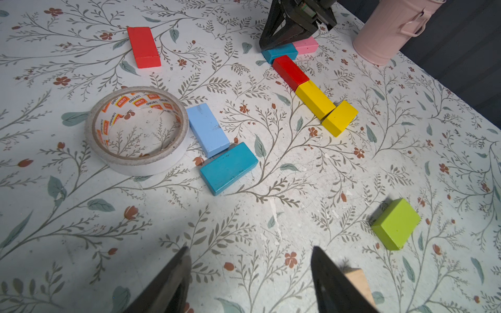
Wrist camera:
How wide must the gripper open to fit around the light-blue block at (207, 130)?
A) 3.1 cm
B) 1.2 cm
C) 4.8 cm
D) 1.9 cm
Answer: A
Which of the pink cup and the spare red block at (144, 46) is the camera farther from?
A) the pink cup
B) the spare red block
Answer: A
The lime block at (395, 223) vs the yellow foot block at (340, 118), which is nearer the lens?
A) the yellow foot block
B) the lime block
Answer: B
